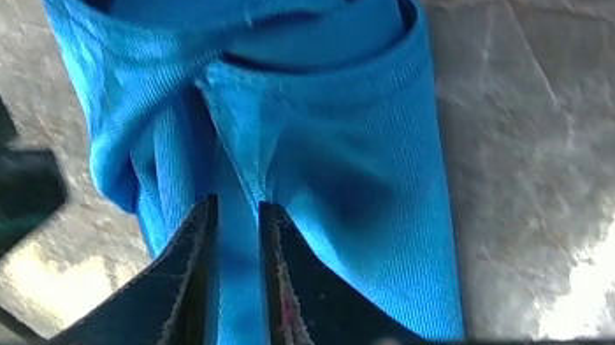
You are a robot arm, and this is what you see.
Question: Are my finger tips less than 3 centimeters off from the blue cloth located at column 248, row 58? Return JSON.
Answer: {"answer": false}

